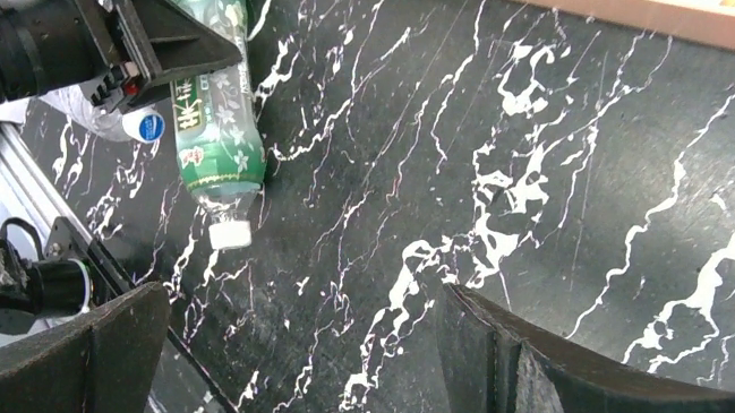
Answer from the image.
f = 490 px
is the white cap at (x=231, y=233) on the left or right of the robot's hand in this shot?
Left.

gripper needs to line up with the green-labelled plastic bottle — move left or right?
Left.

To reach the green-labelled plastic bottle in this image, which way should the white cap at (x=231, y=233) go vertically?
Up.

